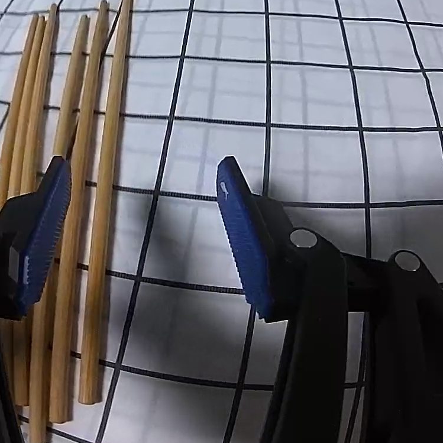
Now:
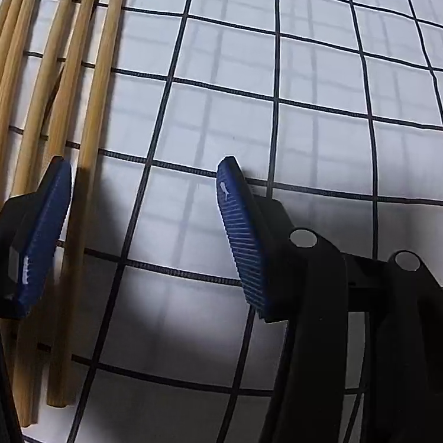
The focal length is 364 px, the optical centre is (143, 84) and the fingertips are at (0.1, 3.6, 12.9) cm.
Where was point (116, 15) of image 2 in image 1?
[121, 64]
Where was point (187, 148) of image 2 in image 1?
[190, 177]
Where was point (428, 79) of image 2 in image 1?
[421, 82]
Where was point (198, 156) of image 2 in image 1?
[200, 184]
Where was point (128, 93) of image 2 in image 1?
[135, 135]
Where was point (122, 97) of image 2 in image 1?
[130, 139]
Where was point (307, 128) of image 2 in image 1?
[300, 148]
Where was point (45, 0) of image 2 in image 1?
[58, 57]
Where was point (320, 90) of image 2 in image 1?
[311, 110]
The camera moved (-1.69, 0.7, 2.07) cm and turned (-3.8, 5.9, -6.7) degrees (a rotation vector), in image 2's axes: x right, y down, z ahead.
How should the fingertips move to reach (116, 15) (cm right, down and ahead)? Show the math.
Match in image 1: (121, 64)
Lens distortion: small
Corrected for the turn = (121, 64) rotated by (3.8, -5.9, 6.7) degrees = (87, 35)
Disparity in x = 87 - 116 = -29 px
Pixels from centre = 87 - 143 = -56 px
Depth = (focal length * move right - pixels from centre * move ahead) / disparity = (364 * (-1.69) - (-56) * 2.07) / (-29) = (-615.16 - (-115.92)) / (-29) = -499.24 / (-29) = 17.2 cm
Right of the camera = (x - centre x) * depth / focal length = (116 - 143) * 17.2 / 364 = -1.3 cm
Down from the camera = (y - centre y) * depth / focal length = (15 - 84) * 17.2 / 364 = -3.3 cm
Offset = (right, down, depth) - fingertips = (-1.3, -3.3, 17.2) - (0.1, 3.6, 12.9) = (-1.4, -6.9, 4.3) cm
Would closing now pinch that exact spot? no
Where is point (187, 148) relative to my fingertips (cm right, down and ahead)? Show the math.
Match in image 1: (190, 177)
Lens distortion: small
Corrected for the turn = (190, 177) rotated by (3.8, -5.9, 6.7) degrees = (142, 154)
Disparity in x = 142 - 187 = -45 px
Pixels from centre = 142 - 143 = -1 px
Depth = (focal length * move right - pixels from centre * move ahead) / disparity = (364 * (-1.69) - (-1) * 2.07) / (-45) = (-615.16 - (-2.07)) / (-45) = -613.09 / (-45) = 13.6 cm
Right of the camera = (x - centre x) * depth / focal length = (187 - 143) * 13.6 / 364 = 1.6 cm
Down from the camera = (y - centre y) * depth / focal length = (148 - 84) * 13.6 / 364 = 2.4 cm
Offset = (right, down, depth) - fingertips = (1.6, 2.4, 13.6) - (0.1, 3.6, 12.9) = (1.5, -1.2, 0.7) cm
Would closing now pinch that exact spot? maybe
